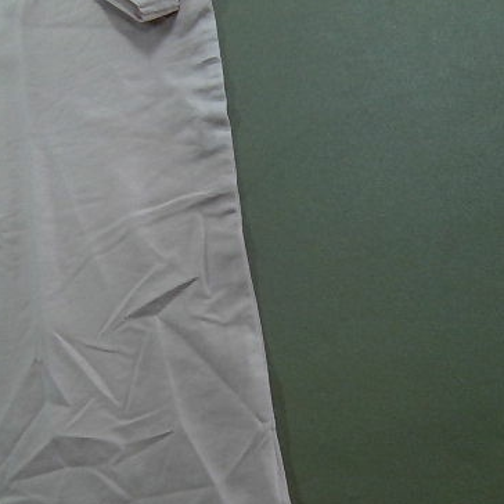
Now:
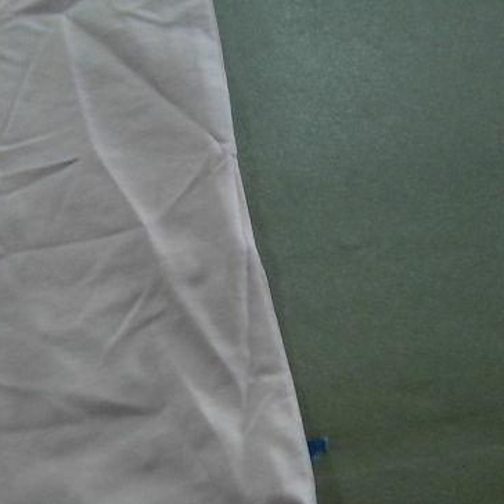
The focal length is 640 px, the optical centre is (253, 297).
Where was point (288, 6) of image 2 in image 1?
[309, 302]
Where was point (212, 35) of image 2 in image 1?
[256, 331]
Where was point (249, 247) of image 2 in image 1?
[285, 502]
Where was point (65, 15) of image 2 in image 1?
[158, 317]
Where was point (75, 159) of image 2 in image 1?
[170, 432]
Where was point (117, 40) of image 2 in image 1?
[193, 336]
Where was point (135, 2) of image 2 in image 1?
[203, 306]
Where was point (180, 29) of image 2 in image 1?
[235, 326]
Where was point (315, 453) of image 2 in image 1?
out of view
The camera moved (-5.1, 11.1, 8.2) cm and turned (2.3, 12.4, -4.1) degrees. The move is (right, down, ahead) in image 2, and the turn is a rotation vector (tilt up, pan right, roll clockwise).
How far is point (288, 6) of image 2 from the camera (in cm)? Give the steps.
Same point in image 1: (309, 302)
Lens distortion: small
Without the rotation = (309, 302) rotated by (-2.3, -12.4, 4.1) degrees = (169, 327)
Shift in y = 327 - 6 = 321 px
Pixels from centre = 327 - 297 = 30 px
Depth = (focal length × move down - pixels from centre × move ahead) / shift = (640 × 11.1 - 30 × 8.2) / 321 = (7104 - 246) / 321 = 6858 / 321 = 21.4 cm
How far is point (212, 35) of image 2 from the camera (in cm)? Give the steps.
Same point in image 1: (256, 331)
Lens distortion: small
Without the rotation = (256, 331) rotated by (-2.3, -12.4, 4.1) degrees = (112, 353)
Shift in y = 353 - 35 = 318 px
Pixels from centre = 353 - 297 = 56 px
Depth = (focal length × move down - pixels from centre × move ahead) / shift = (640 × 11.1 - 56 × 8.2) / 318 = (7104 - 459.2) / 318 = 6644.8 / 318 = 20.9 cm
